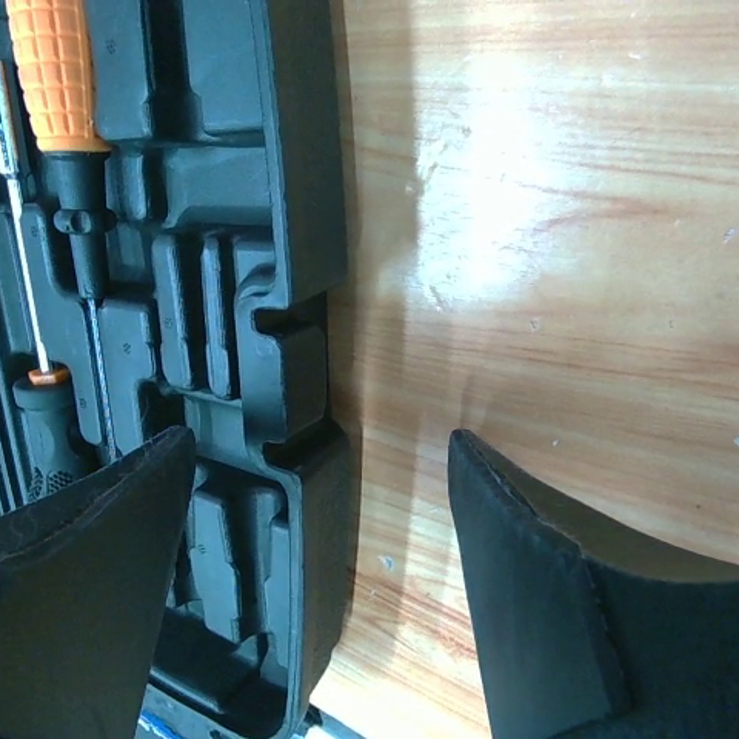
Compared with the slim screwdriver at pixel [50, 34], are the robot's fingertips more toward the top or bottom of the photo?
The robot's fingertips are nearer the bottom of the photo than the slim screwdriver at pixel [50, 34].

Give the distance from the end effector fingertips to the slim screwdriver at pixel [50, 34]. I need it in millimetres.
About 125 mm from the slim screwdriver at pixel [50, 34].

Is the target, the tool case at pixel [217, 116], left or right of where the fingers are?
Hmm, left.

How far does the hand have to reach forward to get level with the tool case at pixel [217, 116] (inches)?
Something like 1.9 in.

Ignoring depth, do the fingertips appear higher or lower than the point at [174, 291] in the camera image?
The fingertips are lower in the camera image.

